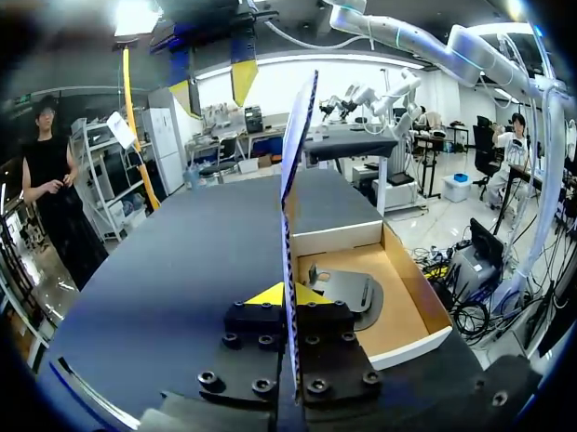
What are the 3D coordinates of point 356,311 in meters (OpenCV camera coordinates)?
(0.067, 0.094, 0.168)

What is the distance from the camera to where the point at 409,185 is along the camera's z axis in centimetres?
159.3

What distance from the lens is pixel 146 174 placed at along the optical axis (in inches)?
34.29

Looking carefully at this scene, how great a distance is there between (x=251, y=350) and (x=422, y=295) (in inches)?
7.52

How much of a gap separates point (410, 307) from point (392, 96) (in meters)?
1.44

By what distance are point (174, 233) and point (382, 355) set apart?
0.47m

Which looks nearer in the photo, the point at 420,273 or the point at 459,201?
the point at 420,273

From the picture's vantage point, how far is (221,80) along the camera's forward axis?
3.80 metres

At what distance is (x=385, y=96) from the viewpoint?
110.4 cm

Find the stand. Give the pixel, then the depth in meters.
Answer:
(349, 295), 0.186 meters

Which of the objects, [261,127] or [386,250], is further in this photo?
[261,127]

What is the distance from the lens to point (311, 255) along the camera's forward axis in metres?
0.29

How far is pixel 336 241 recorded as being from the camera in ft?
0.92

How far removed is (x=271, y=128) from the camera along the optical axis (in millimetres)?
4304

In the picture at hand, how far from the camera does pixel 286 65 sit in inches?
146.06

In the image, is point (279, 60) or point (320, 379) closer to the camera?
point (320, 379)

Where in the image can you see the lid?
(299, 135)

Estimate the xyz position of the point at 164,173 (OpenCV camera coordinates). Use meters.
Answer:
(-2.510, -0.858, 3.340)

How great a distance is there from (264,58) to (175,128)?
2635mm
